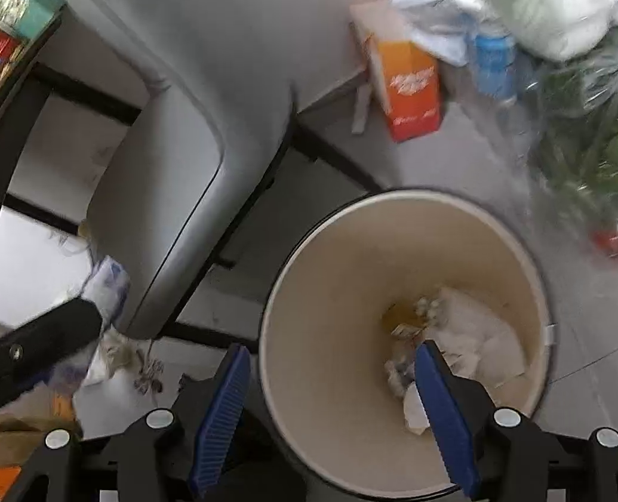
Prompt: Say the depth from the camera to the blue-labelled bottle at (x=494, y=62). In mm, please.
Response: 398 millimetres

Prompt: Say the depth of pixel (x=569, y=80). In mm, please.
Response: 319 millimetres

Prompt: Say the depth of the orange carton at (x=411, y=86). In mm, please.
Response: 640 millimetres

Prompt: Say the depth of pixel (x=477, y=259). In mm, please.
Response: 296 millimetres

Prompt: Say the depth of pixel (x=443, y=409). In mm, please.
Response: 88 millimetres

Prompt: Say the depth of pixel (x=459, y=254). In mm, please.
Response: 314 millimetres

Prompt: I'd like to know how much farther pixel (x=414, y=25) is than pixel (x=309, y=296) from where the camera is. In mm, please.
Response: 162 millimetres

